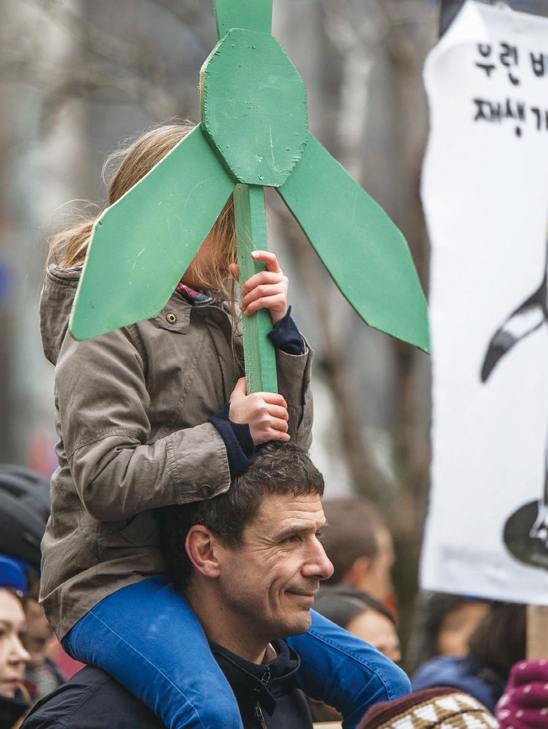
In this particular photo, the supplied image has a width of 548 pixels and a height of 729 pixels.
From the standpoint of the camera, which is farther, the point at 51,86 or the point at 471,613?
the point at 51,86

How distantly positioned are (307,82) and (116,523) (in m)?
20.3

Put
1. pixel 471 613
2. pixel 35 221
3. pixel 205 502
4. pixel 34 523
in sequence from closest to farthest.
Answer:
pixel 205 502
pixel 34 523
pixel 471 613
pixel 35 221

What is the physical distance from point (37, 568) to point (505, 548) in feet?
5.50

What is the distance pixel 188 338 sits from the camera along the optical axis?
535cm

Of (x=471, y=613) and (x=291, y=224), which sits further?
(x=291, y=224)

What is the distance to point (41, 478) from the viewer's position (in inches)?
334

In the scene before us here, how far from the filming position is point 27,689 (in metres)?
7.79

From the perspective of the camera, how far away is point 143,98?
1671cm

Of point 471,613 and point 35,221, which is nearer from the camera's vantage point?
point 471,613

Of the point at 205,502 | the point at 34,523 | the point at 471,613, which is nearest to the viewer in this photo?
the point at 205,502

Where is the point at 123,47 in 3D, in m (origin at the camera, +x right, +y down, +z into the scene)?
(-1.04, -2.20, 16.76)

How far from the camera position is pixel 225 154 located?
16.8ft

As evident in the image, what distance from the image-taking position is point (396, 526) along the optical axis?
17377 mm

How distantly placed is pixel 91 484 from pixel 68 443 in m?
0.19

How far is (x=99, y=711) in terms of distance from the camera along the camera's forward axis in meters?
5.08

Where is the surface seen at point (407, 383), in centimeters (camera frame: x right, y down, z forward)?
(99, 14, 1800)

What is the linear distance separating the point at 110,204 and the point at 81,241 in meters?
0.13

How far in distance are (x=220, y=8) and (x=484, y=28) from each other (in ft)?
7.79

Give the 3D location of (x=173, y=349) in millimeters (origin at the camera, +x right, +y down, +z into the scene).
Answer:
(-218, -32, 5247)

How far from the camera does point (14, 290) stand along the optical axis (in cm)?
3244

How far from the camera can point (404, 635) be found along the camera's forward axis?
1585cm

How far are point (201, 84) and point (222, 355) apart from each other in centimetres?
68
